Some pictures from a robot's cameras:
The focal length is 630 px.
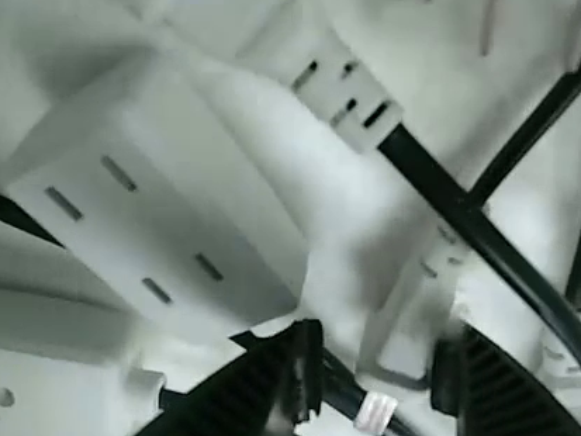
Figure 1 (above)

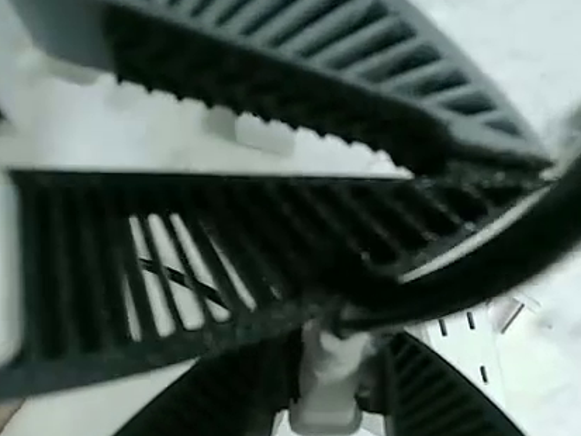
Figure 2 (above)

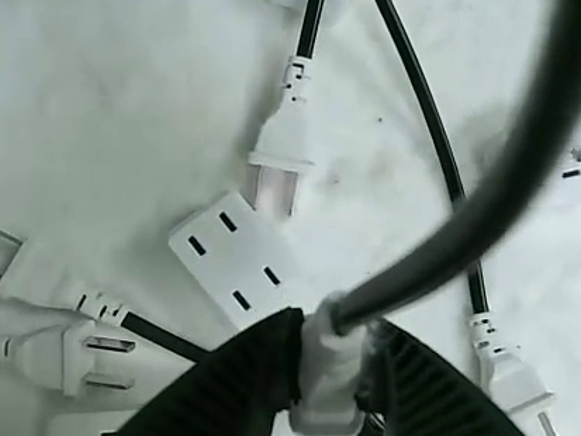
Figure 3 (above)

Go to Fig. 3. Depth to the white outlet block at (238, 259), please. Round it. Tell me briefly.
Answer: Depth: 0.20 meters.
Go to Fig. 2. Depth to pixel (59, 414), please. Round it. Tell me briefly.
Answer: 0.25 meters.
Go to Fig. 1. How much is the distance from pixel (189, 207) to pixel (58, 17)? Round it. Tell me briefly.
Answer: ~0.04 meters
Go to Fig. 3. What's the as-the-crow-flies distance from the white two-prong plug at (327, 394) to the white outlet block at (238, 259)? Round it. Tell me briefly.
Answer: Just about 0.08 meters.
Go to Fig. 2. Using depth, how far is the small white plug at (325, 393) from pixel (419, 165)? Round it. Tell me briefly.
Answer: Best guess: 0.06 meters.
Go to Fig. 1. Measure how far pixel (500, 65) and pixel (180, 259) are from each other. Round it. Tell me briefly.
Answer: That's roughly 0.06 meters.
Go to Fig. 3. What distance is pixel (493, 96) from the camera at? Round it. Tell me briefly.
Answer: That's 0.23 meters.
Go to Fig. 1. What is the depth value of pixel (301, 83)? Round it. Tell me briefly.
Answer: It's roughly 0.09 meters from the lens.
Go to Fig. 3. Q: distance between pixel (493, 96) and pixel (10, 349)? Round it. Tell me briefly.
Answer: 0.18 meters
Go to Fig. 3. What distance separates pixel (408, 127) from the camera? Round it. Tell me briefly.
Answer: That's 0.23 meters.
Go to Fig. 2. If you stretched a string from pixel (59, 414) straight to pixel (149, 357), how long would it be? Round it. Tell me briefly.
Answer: Somewhere around 0.21 meters.
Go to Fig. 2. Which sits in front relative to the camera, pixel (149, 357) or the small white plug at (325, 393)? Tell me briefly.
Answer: Pixel (149, 357), it seems.
